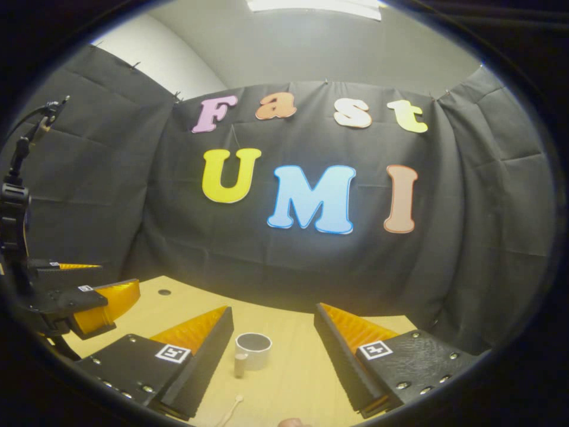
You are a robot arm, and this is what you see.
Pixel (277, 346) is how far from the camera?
38.7 cm
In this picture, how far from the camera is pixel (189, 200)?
92.3 cm
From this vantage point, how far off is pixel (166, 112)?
107.2 cm
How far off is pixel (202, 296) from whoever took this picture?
62.5 cm
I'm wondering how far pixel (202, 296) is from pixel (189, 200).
56.5 cm
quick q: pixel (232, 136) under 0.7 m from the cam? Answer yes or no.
No
